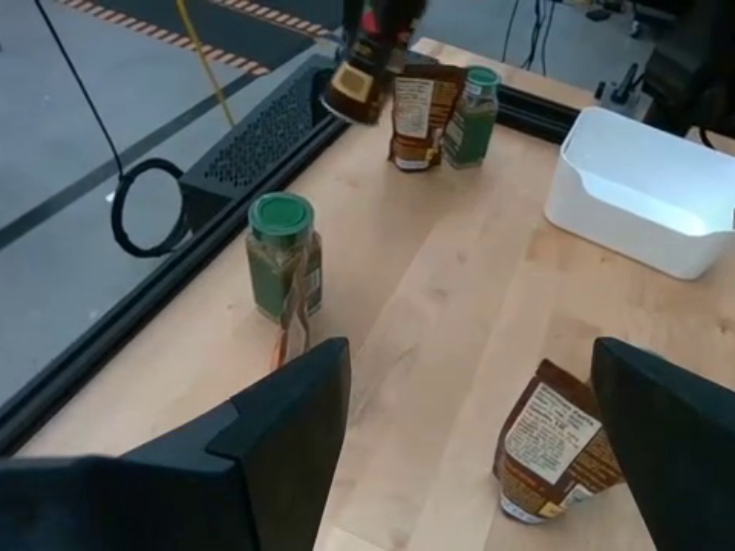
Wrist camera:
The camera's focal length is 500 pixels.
What lateral offset do the fingertips have to make up to be aligned with the green-lidded jar at (282, 239)?
a. right 11 cm b. left 11 cm
Answer: b
gripper pushed 20 cm where it points... still short of the brown packet at (558, 467)?
a. Yes b. No
Answer: b
Is the brown packet at (558, 467) right of the gripper or left of it?
a. right b. left
Answer: a
How far must I push the gripper forward so the fingertips line up with the green-lidded jar at (282, 239)?
a. 38 cm b. 23 cm
Answer: b
